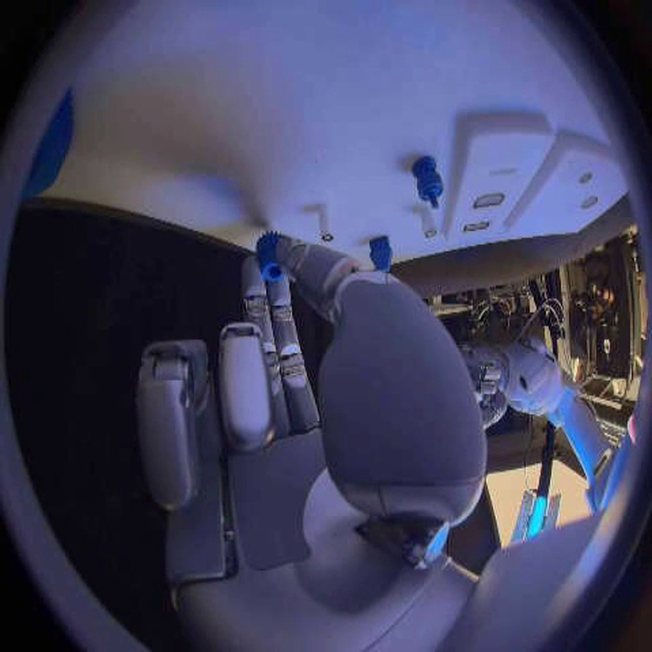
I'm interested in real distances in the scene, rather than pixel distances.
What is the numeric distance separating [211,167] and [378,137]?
80 millimetres

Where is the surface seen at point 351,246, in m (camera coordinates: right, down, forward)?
(0.029, -0.062, 0.172)

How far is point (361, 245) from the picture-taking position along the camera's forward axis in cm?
17.1

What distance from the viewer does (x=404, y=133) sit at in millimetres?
61

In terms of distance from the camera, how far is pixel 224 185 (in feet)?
0.266

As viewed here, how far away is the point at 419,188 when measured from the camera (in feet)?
0.262

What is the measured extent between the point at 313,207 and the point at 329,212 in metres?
0.013

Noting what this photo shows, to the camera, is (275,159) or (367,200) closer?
(275,159)

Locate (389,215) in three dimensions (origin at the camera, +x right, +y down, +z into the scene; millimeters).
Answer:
(52, -67, 124)

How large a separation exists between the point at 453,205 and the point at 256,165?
0.126 meters

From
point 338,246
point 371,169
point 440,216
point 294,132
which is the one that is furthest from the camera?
point 338,246

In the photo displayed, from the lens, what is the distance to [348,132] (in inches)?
2.45

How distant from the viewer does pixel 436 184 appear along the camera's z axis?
0.240 feet

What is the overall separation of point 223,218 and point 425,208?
14.4 cm

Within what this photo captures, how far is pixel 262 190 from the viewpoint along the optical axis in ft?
0.301

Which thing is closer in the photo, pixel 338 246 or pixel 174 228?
pixel 174 228

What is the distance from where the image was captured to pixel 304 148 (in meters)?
0.069

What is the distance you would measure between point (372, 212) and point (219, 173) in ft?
0.334

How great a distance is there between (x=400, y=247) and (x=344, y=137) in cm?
13.6

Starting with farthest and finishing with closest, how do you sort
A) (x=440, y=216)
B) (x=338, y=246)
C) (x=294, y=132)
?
(x=338, y=246), (x=440, y=216), (x=294, y=132)

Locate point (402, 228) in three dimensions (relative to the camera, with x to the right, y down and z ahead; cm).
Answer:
(7.1, -6.7, 14.3)

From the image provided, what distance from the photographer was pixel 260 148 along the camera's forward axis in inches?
2.58

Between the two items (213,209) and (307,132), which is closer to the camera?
(307,132)
